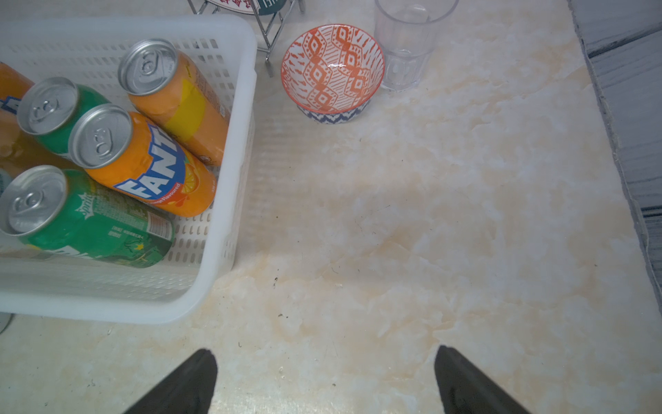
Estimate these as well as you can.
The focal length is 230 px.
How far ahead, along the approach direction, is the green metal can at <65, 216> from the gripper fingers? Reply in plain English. Ignoring sideways offset, the green metal can at <65, 216> is ahead of the fingertips along the tool axis by 8.8 centimetres.
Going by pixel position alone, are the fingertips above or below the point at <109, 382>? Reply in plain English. The fingertips appear above the point at <109, 382> in the frame.
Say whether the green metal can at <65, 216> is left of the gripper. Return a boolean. true
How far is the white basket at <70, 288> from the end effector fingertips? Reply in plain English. The distance separating the white basket from the fingertips is 22.1 centimetres.
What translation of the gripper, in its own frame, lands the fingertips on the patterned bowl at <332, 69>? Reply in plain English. In the gripper frame, the offset from the fingertips to the patterned bowl at <332, 69> is 0.4 centimetres right, 11.3 centimetres up and 28.7 centimetres forward.
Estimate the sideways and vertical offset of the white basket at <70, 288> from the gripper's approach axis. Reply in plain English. Aligning the claw with the white basket at <70, 288> in the gripper frame takes 20.4 centimetres left and 4.0 centimetres down.
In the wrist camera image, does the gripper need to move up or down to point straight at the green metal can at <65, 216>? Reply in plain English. To point right at the green metal can at <65, 216>, the image-frame shift for the gripper is up.
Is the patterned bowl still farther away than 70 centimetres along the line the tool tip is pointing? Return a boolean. false
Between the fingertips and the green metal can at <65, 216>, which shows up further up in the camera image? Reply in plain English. The green metal can at <65, 216> is further up in the camera image.
